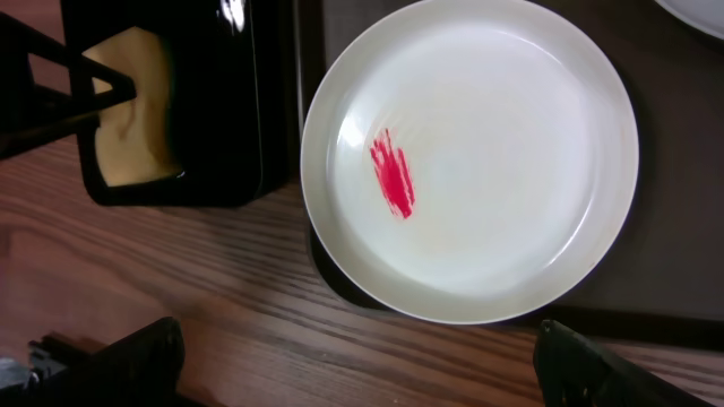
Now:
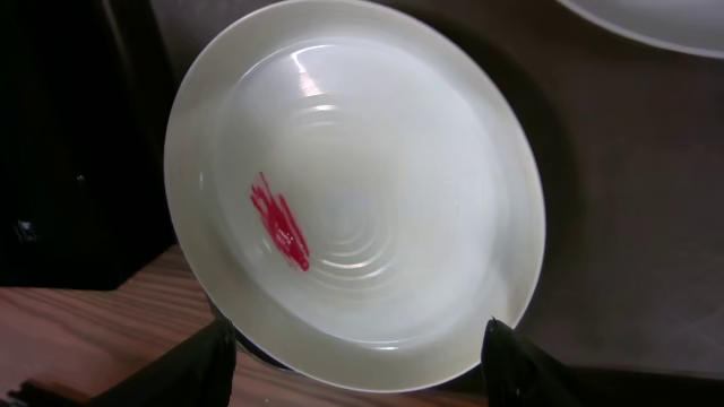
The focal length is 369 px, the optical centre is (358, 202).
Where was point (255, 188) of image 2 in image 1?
[377, 142]
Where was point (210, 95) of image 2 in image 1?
[363, 60]
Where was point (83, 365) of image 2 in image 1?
[125, 317]
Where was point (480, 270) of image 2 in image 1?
[568, 220]
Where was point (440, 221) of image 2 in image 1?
[539, 177]
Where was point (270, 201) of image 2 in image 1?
[389, 154]
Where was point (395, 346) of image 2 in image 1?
[478, 290]
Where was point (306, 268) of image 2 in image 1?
[406, 216]
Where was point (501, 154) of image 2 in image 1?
[603, 122]
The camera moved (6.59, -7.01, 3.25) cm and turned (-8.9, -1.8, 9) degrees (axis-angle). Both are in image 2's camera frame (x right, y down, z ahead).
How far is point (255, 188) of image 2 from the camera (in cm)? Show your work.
Match in image 1: (377, 142)
Lens distortion: small
With the camera's turn undone = (377, 142) rotated by (8.9, 1.8, -9) degrees = (375, 78)
Parallax in x = 375 − 255 = 120 px
Pixels from centre = 375 − 358 = 17 px
Depth = (focal length × move right − pixels from centre × move ahead) ÷ parallax = (369 × 6.59 − 17 × 3.25) ÷ 120 = (2431.71 − 55.25) ÷ 120 = 2376.46 ÷ 120 = 19.8 cm
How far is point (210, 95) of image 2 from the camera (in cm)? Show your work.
Match in image 1: (363, 60)
Lens distortion: small
With the camera's turn undone = (363, 60) rotated by (8.9, 1.8, -9) degrees = (347, -10)
Parallax in x = 347 − 210 = 137 px
Pixels from centre = 347 − 358 = -11 px
Depth = (focal length × move right − pixels from centre × move ahead) ÷ parallax = (369 × 6.59 − (-11) × 3.25) ÷ 137 = (2431.71 − (-35.75)) ÷ 137 = 2467.46 ÷ 137 = 18.0 cm
